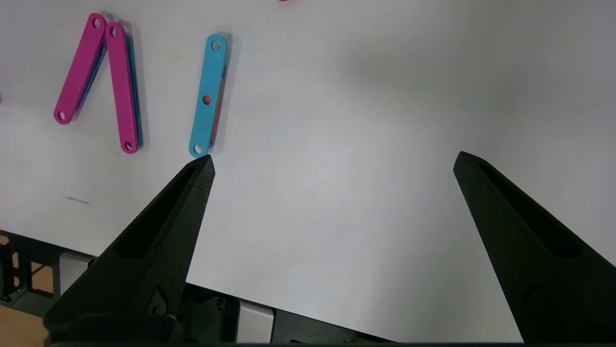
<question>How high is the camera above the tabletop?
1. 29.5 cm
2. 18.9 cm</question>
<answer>1</answer>
